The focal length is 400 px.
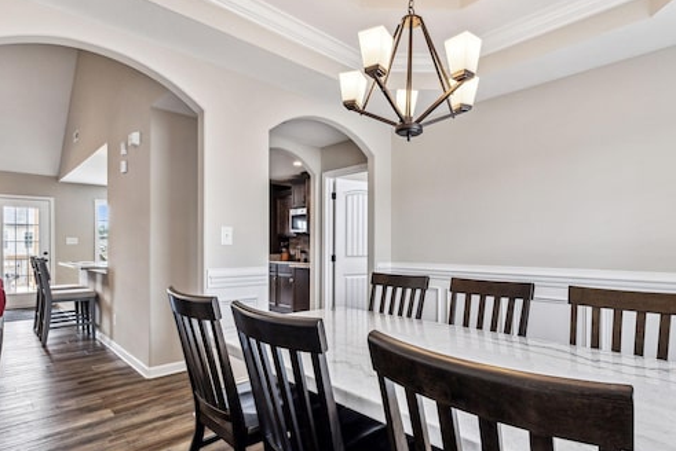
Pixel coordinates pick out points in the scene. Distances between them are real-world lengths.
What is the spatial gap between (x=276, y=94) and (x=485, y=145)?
1.70 metres

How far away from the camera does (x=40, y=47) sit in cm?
575

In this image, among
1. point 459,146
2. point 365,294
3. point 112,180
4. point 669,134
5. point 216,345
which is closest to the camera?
point 216,345

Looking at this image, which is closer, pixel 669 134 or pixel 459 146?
pixel 669 134

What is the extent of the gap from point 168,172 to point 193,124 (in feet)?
1.71

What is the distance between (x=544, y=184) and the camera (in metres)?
2.84

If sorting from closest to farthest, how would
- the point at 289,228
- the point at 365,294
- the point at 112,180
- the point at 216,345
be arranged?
the point at 216,345, the point at 112,180, the point at 365,294, the point at 289,228

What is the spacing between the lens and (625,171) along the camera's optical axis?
2.46 metres

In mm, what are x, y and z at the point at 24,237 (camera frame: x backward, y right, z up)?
(-7540, -5507, -241)

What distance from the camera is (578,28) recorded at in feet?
7.65

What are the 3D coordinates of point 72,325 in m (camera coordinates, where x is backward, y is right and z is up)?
(-5.17, -3.27, -1.26)

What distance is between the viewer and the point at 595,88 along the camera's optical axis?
2.64 m

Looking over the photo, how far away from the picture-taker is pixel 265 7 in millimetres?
2477

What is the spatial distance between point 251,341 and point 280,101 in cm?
243

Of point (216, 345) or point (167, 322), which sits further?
point (167, 322)

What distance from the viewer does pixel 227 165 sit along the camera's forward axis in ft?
9.43

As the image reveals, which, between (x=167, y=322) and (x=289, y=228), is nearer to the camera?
(x=167, y=322)

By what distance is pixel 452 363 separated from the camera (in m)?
0.56

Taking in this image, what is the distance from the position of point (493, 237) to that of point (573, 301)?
140 cm

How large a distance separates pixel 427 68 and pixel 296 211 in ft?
14.6

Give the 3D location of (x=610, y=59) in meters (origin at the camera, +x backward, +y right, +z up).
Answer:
(-2.50, 1.75, 1.05)

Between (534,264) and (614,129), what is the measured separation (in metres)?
1.03

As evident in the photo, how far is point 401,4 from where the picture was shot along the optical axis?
7.79 feet
